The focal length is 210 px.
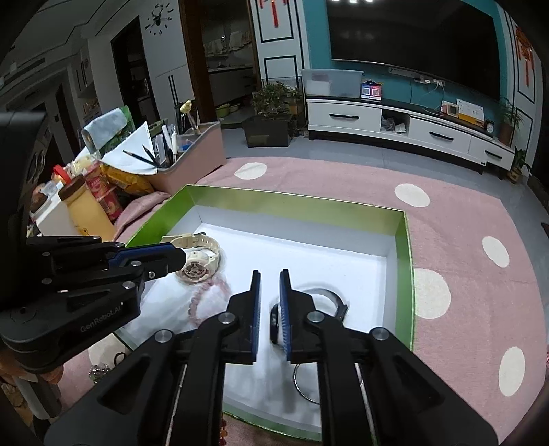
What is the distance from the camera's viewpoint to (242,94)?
3.137 meters

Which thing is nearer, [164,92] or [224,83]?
[164,92]

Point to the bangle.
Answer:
(305,384)

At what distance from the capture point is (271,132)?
1.598m

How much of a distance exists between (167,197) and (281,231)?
271mm

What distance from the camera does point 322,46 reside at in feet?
4.357

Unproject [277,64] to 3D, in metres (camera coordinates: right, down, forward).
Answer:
(0.056, -1.479, 1.569)

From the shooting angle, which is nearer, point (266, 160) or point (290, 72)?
point (266, 160)

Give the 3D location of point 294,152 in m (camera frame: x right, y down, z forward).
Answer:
(0.179, -0.535, 1.548)

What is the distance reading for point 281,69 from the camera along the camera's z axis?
5.228 ft

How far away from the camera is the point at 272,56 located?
152.5cm

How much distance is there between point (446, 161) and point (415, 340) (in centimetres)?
186.4

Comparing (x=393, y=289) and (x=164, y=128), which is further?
(x=164, y=128)

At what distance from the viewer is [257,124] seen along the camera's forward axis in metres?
1.589

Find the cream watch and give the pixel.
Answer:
(199, 254)

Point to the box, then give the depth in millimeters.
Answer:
(405,274), 145 millimeters

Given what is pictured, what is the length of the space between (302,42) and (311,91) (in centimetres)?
56.1

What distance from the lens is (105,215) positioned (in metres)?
0.308

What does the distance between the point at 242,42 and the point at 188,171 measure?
12.859ft

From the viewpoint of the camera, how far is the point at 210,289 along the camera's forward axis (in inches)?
8.96

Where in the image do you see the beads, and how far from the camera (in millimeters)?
(206, 295), 221 millimeters

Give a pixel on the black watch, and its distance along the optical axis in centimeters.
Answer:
(275, 320), 18.8 centimeters
